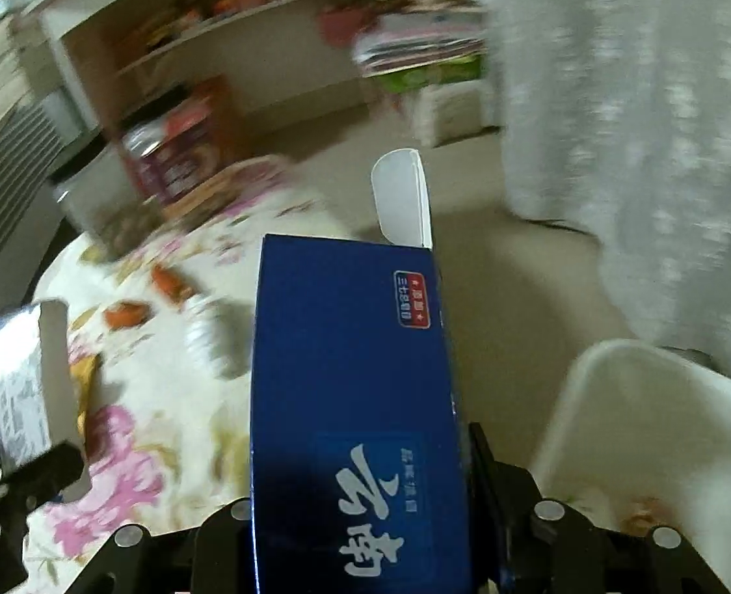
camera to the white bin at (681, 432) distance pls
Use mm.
237 mm
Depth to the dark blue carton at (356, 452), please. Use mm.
79 mm
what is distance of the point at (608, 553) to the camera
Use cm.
5.9 cm
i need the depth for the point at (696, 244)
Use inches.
12.5 in
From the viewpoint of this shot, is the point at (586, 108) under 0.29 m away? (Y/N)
N
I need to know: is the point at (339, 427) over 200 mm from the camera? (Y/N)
N
